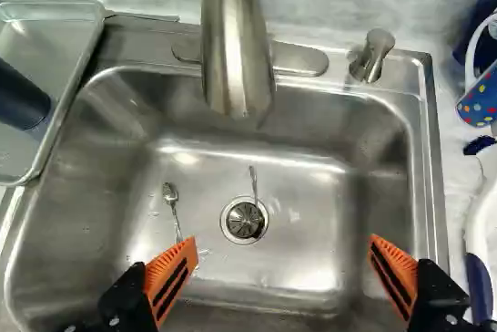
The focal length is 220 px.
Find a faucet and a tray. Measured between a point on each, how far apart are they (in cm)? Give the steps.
Faucet: pixel (237, 64), depth ≈ 13.7 cm
Tray: pixel (46, 40), depth ≈ 36.6 cm
Offset across the image ≈ 42.8 cm
Depth offset = 36.6 - 13.7 = 22.9 cm
Distance = √(offset across the image² + depth offset²) = √(42.8² + 22.9²) = 48.5 cm
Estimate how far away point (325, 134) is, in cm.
46.4
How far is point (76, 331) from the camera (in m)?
0.100
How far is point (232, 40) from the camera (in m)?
0.133
